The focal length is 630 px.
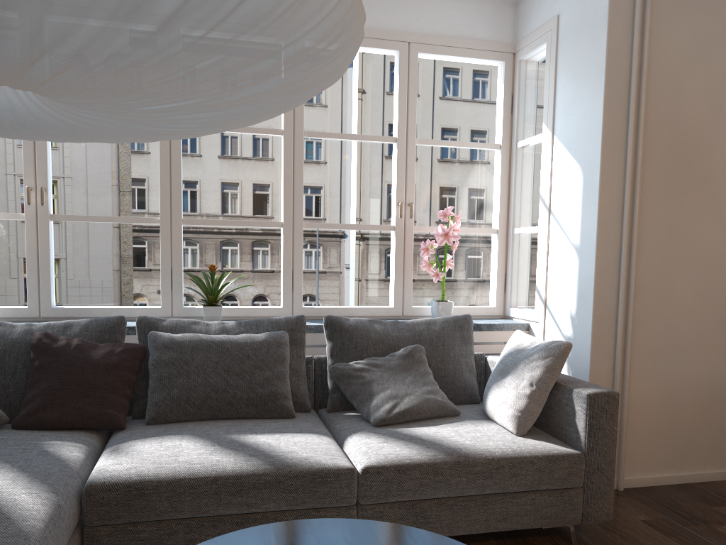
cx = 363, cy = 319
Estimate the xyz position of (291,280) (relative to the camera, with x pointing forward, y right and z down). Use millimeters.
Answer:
(3720, -427, -231)

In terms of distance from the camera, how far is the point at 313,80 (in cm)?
126

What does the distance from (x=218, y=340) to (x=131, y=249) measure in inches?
2239

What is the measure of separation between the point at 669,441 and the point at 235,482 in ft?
7.79

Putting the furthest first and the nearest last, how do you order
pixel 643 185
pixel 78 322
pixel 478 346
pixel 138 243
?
pixel 138 243 > pixel 478 346 > pixel 643 185 > pixel 78 322

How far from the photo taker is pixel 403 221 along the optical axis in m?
3.85

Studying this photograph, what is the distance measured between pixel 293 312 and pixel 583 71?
2.05 meters

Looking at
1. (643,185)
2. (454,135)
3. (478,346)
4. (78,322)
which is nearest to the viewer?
(78,322)

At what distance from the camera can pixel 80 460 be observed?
7.60 feet

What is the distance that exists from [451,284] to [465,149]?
1128 cm

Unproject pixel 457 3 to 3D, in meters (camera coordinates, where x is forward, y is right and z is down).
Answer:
(3.81, 0.58, -1.92)

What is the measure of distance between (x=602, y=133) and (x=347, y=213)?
53954 mm

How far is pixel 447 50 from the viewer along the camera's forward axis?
12.5 feet

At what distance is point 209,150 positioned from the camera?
5635cm

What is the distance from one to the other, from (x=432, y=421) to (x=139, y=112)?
200 centimetres

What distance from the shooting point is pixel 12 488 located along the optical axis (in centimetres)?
196

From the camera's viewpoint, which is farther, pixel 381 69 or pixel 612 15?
pixel 381 69

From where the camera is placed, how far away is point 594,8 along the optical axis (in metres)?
3.13

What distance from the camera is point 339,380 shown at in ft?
9.86

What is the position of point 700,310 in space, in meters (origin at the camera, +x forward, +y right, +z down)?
(3.32, 1.79, -0.05)

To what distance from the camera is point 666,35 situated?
10.2 feet

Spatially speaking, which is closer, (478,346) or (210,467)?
(210,467)

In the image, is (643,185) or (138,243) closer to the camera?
(643,185)
